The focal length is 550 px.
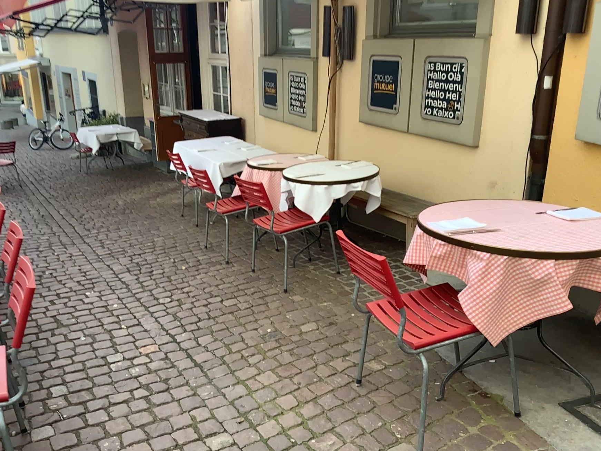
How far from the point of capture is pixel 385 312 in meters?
2.22

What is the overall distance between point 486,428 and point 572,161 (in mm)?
1699

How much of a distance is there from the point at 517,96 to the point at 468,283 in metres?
1.87

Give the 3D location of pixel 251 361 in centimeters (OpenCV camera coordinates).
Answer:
(-25, 69, 281)

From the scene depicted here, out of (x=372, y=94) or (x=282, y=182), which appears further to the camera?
(x=372, y=94)

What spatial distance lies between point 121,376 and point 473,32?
9.85ft

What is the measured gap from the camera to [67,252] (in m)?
4.79

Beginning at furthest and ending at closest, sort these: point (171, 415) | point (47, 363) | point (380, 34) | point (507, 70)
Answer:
point (380, 34)
point (507, 70)
point (47, 363)
point (171, 415)

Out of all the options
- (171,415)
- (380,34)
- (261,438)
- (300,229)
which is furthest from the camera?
(380,34)

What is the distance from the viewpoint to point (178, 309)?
352 centimetres

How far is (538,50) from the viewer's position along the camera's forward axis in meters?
3.18

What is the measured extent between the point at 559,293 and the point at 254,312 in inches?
75.4

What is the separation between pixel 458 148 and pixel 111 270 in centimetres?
280

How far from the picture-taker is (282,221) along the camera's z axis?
12.8ft

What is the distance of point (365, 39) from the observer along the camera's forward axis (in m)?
4.88

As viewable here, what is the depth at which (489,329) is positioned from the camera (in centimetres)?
203

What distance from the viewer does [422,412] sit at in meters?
2.28

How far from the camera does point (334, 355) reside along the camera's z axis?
9.21 ft

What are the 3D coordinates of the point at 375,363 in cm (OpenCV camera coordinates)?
(36, 67, 268)

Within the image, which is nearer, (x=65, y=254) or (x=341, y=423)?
(x=341, y=423)

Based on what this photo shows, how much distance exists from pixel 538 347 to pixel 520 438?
0.77 meters

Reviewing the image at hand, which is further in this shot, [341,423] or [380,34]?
[380,34]

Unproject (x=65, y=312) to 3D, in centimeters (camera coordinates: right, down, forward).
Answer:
(-151, 55, 350)
